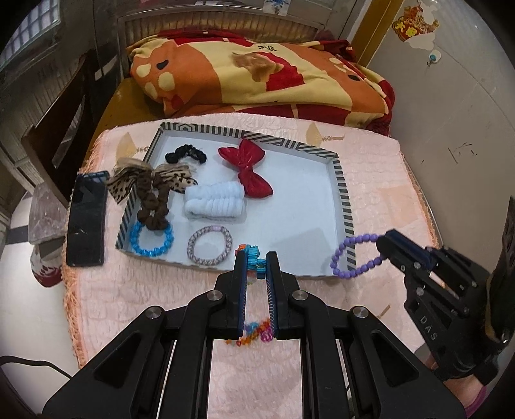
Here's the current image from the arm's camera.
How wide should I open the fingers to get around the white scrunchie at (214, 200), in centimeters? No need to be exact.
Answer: Looks like 5 centimeters.
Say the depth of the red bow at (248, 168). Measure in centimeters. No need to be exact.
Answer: It's 30 centimeters away.
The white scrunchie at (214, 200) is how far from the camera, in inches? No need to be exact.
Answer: Depth: 10 inches.
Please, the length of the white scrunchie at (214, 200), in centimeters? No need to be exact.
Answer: close to 8 centimeters
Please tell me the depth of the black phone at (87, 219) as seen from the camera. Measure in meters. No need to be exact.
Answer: Roughly 0.22 meters.
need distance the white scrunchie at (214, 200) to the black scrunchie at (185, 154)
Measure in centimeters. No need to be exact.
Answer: My estimate is 10 centimeters.
